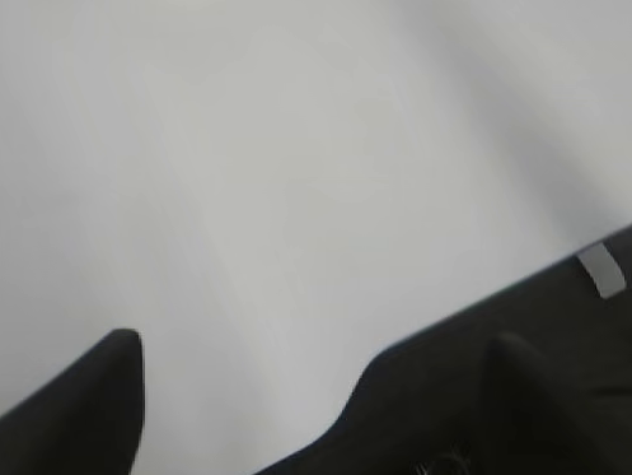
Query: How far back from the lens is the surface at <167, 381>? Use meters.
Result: 0.310 metres
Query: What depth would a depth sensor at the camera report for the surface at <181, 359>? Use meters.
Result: 0.315 metres
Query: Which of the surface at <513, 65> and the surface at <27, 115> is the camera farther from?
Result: the surface at <513, 65>
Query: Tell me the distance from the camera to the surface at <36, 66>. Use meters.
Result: 0.373 metres
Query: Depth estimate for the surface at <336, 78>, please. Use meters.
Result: 0.394 metres
